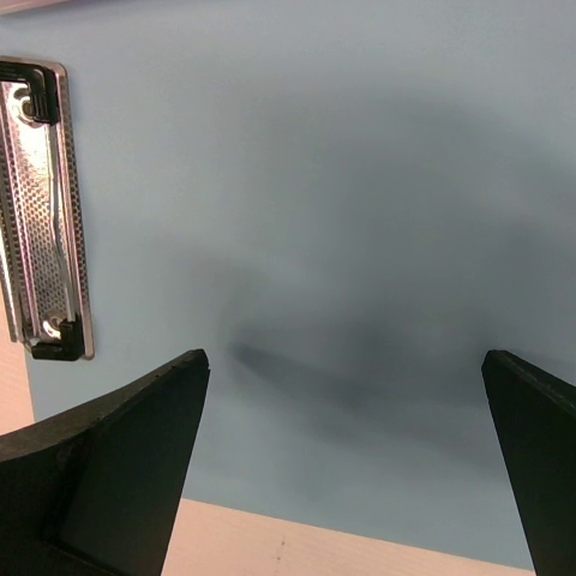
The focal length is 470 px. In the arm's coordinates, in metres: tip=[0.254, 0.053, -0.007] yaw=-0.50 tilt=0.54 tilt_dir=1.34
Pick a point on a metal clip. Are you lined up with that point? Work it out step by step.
Metal clip: pixel (29, 210)
Where the gripper would land: (349, 352)
Gap right in the picture ≈ -0.103 m
Gap up in the picture ≈ 0.046 m
Picture right, in the arm's axes = (cos(yaw), sin(yaw)) = (cos(-0.50), sin(-0.50)) = (0.878, -0.479)
Picture up, in the arm's axes = (-sin(yaw), cos(yaw)) = (0.479, 0.878)
Move = gap right * picture right + gap up * picture up = -0.103 * (0.878, -0.479) + 0.046 * (0.479, 0.878) = (-0.068, 0.090) m
New position = tip + move = (0.254, 0.053) + (-0.068, 0.090) = (0.186, 0.143) m
Distance to move = sqrt((-0.068)^2 + 0.090^2) = 0.113 m
Lined up (within 0.02 m)? 0.113 >= 0.02, so no
